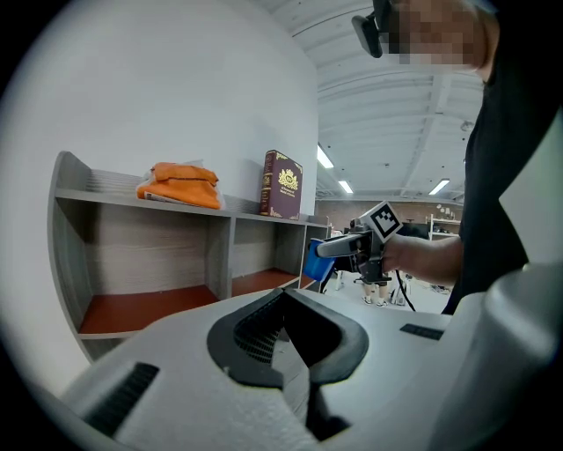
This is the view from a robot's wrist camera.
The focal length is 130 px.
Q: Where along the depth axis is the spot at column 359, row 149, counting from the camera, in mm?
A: The camera is 2289 millimetres from the spot at column 359, row 149.
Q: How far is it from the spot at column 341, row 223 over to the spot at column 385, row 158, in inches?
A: Roughly 119.7 inches.
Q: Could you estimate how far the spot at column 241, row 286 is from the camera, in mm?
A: It's roughly 369 millimetres from the lens.
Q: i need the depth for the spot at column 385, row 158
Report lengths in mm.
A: 2311 millimetres from the camera.
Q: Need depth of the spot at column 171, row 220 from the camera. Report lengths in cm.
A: Estimated at 26.5 centimetres.
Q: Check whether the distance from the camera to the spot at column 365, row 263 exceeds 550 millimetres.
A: No
